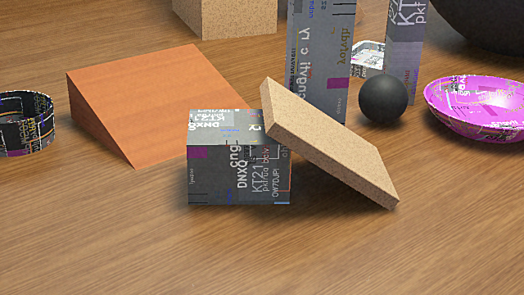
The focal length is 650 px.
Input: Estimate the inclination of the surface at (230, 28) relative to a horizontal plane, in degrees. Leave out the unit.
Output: 90
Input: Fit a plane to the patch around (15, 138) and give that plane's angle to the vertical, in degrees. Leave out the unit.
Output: 3
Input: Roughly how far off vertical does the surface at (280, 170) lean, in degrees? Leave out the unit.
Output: 0
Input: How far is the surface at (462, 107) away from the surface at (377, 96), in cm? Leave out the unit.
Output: 10.2
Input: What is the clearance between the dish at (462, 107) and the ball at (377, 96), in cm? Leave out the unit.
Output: 1.5
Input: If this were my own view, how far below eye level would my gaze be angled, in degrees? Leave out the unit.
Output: 28
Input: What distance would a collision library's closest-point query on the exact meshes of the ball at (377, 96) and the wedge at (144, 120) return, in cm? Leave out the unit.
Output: 8.2
